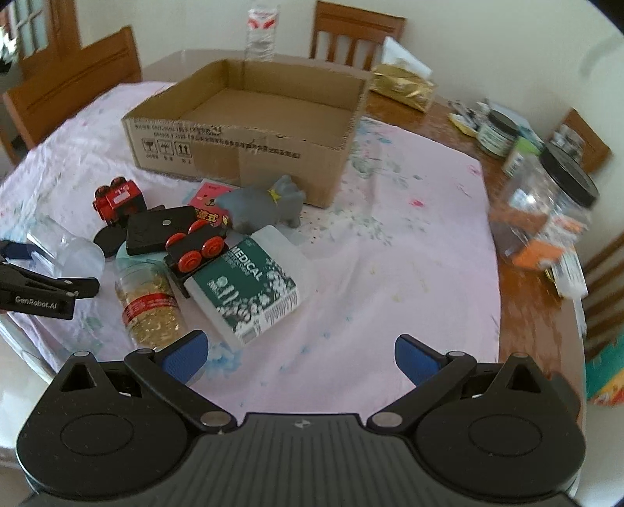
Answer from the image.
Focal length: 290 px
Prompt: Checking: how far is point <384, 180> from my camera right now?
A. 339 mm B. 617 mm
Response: A

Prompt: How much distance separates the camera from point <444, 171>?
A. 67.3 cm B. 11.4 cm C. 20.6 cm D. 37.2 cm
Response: D

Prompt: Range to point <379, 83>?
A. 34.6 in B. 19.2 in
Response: B

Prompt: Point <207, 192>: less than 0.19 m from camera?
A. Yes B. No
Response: B

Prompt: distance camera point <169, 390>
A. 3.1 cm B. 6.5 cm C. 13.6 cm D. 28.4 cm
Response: B

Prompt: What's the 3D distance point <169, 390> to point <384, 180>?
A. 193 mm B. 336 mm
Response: B

